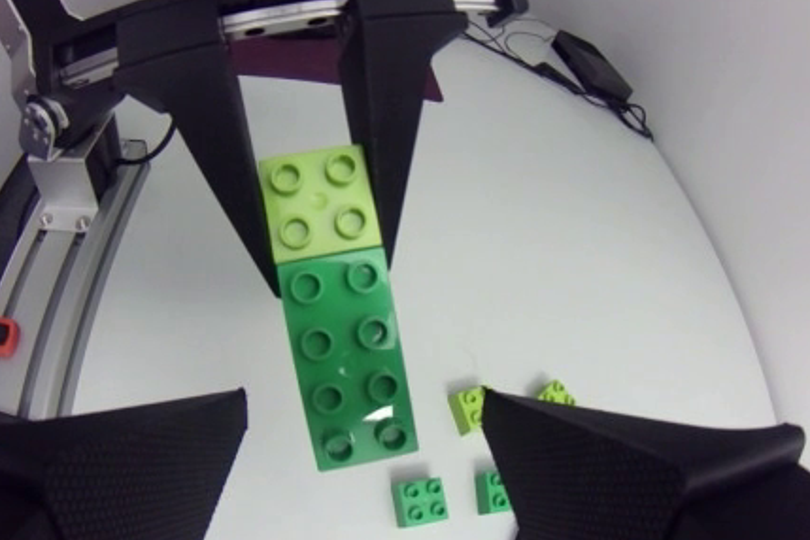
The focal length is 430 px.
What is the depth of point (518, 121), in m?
0.602
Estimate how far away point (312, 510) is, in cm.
26.1
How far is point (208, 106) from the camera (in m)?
0.097
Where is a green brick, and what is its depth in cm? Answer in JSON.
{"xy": [340, 357], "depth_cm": 12.0}
